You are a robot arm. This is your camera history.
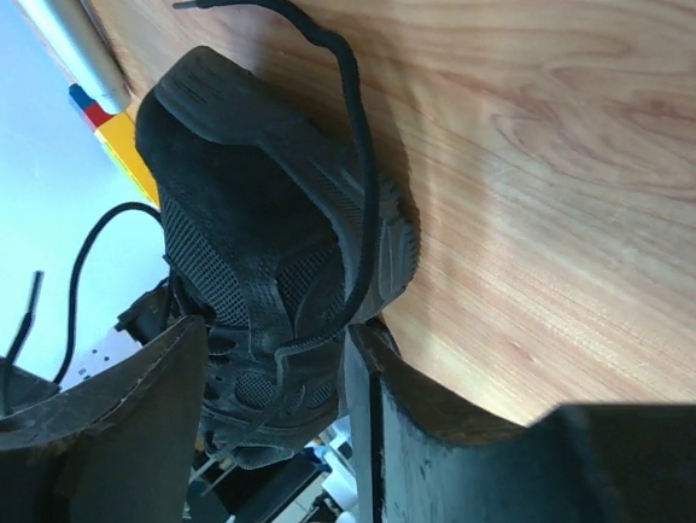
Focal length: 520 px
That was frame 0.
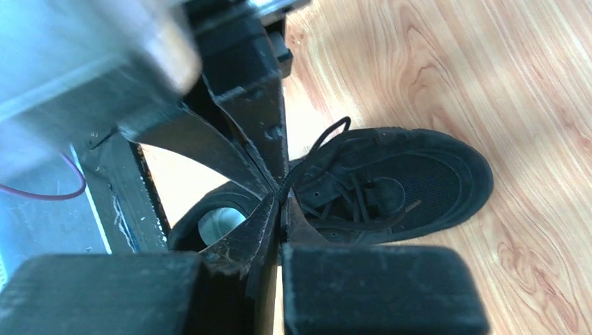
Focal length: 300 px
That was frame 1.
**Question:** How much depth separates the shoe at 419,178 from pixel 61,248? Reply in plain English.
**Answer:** Close to 12.2 inches.

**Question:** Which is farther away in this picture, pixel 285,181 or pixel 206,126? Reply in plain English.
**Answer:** I'd go with pixel 285,181.

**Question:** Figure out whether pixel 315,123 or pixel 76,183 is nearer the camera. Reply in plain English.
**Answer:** Pixel 315,123, I think.

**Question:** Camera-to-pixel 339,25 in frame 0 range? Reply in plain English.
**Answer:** Somewhere near 5.6 inches.

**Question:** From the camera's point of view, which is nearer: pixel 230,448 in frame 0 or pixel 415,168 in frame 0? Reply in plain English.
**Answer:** It looks like pixel 415,168 in frame 0 is nearer.

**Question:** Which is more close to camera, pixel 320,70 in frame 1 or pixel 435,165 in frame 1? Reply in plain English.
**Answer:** Pixel 435,165 in frame 1 sits closer.

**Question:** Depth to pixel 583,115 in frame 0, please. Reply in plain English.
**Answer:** Looks like 4.1 inches.

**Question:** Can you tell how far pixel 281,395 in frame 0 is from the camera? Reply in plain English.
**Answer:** Pixel 281,395 in frame 0 sits about 8.6 inches away.

